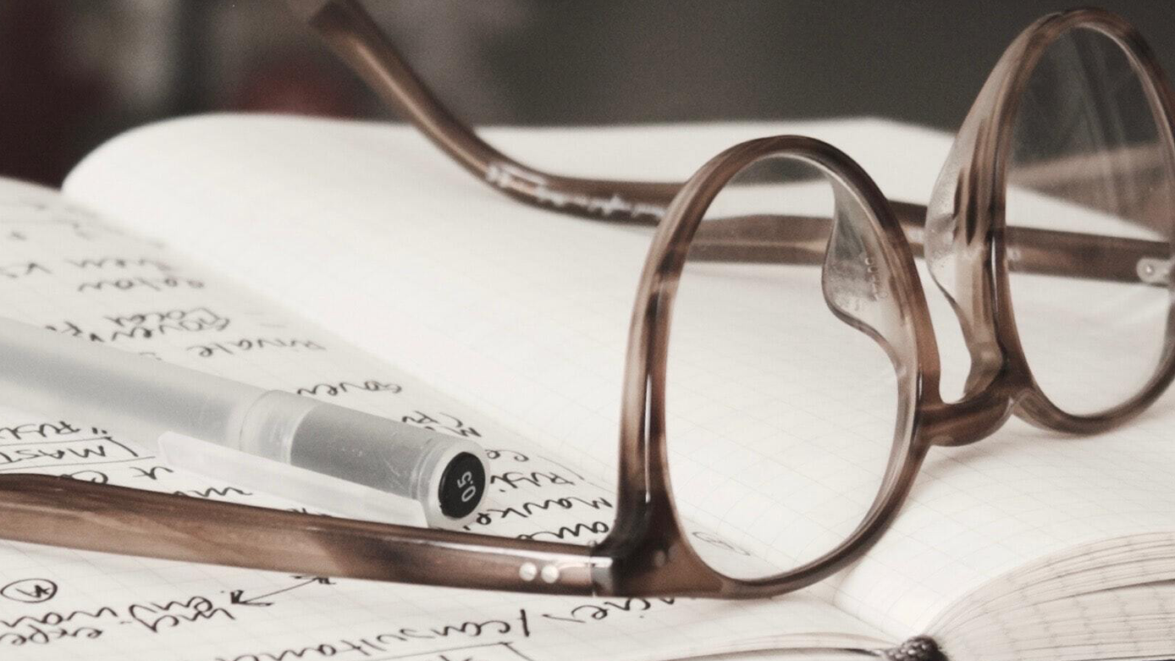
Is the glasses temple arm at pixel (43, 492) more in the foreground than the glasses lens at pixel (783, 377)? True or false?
true

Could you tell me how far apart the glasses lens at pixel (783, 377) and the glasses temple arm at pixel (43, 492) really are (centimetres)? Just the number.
8

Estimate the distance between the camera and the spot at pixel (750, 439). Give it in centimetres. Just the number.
27

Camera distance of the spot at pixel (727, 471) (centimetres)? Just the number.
27

